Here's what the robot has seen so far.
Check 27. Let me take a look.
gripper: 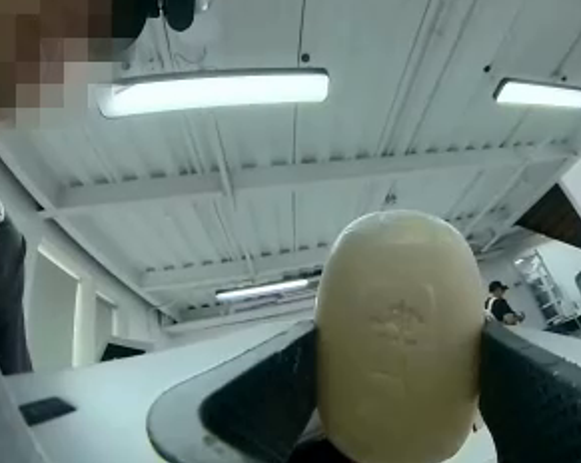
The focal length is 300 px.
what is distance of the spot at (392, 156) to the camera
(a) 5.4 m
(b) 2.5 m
(b)

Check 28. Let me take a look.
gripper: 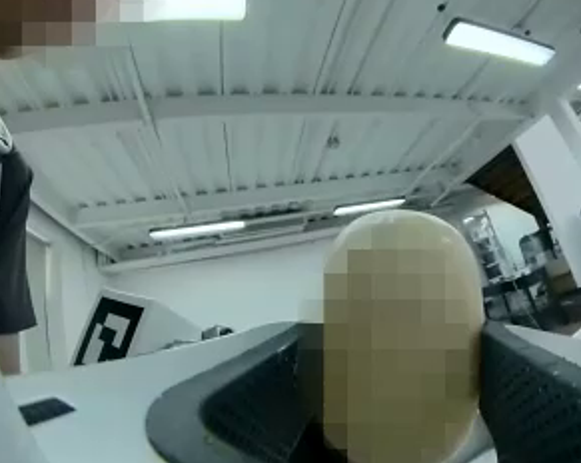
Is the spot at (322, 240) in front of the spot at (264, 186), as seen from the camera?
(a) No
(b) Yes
(a)

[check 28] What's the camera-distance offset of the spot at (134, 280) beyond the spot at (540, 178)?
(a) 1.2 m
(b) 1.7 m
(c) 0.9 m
(b)

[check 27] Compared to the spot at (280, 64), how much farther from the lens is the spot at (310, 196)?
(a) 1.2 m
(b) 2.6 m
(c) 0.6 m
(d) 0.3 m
(a)

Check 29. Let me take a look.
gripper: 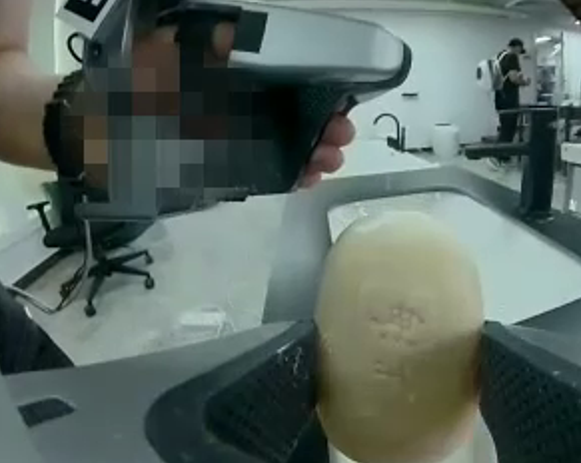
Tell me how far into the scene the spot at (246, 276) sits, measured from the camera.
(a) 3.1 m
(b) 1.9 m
(b)

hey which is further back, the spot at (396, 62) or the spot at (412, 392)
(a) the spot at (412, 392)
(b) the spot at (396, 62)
(b)

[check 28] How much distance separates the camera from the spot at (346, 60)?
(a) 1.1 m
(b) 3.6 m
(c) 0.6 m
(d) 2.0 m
(d)

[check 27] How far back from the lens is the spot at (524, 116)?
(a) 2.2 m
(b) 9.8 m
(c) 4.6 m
(a)

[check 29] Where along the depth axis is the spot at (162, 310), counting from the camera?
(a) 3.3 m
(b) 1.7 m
(b)

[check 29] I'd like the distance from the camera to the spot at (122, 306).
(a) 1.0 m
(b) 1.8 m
(b)

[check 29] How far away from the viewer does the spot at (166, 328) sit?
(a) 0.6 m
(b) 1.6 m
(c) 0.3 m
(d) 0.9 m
(b)

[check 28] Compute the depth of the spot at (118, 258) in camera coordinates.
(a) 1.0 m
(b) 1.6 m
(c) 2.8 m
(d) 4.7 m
(d)

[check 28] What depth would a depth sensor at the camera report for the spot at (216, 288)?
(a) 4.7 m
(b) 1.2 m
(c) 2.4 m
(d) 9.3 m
(a)

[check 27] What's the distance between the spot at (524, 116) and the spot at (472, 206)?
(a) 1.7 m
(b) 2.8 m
(a)

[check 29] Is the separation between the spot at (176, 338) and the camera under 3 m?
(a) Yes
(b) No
(a)

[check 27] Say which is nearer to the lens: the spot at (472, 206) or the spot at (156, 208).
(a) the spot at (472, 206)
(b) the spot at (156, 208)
(b)

